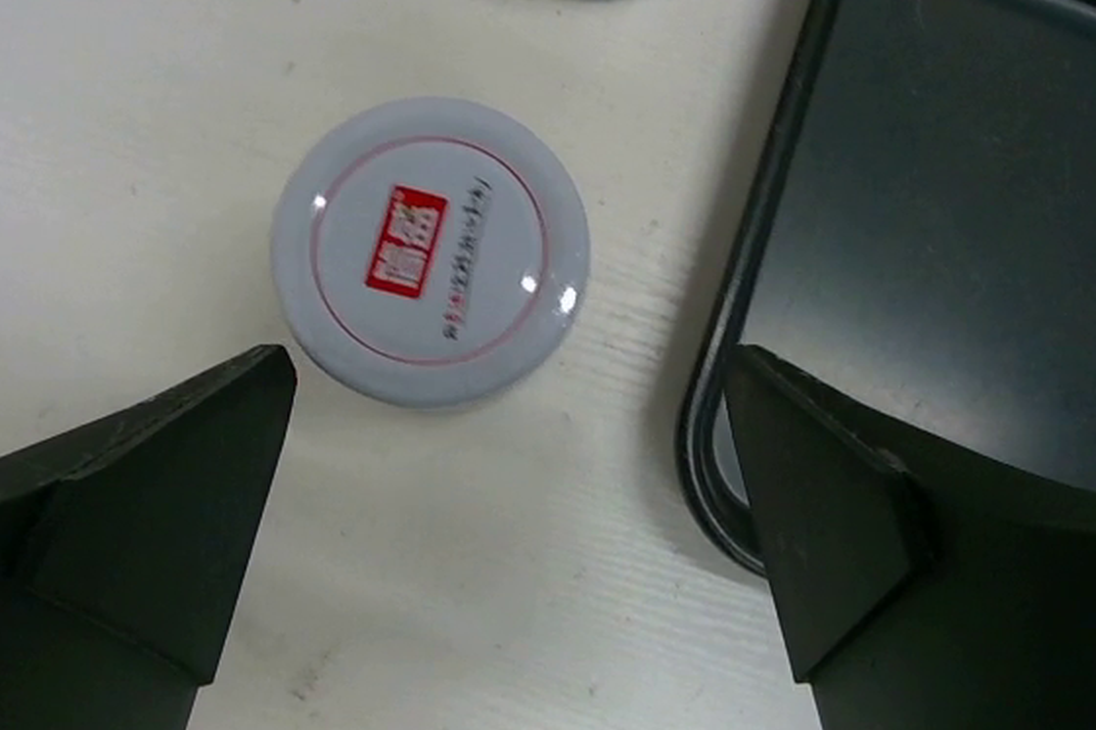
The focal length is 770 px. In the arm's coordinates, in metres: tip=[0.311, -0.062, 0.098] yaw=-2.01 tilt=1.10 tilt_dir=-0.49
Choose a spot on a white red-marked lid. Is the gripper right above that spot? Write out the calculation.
White red-marked lid: at (433, 249)
Going straight down, the gripper lands at: (505, 364)
Error right in the image ~ -0.013 m
Error up in the image ~ 0.021 m
Image right, in the arm's axes = (cos(yaw), sin(yaw)) = (cos(-2.01), sin(-2.01)) = (-0.425, -0.905)
Image up, in the arm's axes = (-sin(yaw), cos(yaw)) = (0.905, -0.425)
Move = error right * image right + error up * image up = -0.013 * (-0.425, -0.905) + 0.021 * (0.905, -0.425) = (0.025, 0.003) m
Target = tip + move = (0.311, -0.062) + (0.025, 0.003) = (0.336, -0.059) m
Length of the move = sqrt(0.025**2 + 0.003**2) = 0.025 m
Lined up (within 0.02 m)? 0.025 >= 0.02, so no
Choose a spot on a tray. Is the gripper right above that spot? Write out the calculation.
Tray: at (950, 249)
Going straight down, the gripper lands at: (505, 364)
Error right in the image ~ 0.154 m
Error up in the image ~ 0.048 m
Image right, in the arm's axes = (cos(yaw), sin(yaw)) = (cos(-2.01), sin(-2.01)) = (-0.425, -0.905)
Image up, in the arm's axes = (-sin(yaw), cos(yaw)) = (0.905, -0.425)
Move = error right * image right + error up * image up = 0.154 * (-0.425, -0.905) + 0.048 * (0.905, -0.425) = (-0.022, -0.160) m
Target = tip + move = (0.311, -0.062) + (-0.022, -0.160) = (0.289, -0.222) m
Length of the move = sqrt((-0.022)**2 + (-0.160)**2) = 0.162 m
Lined up (within 0.02 m)? 0.162 >= 0.02, so no
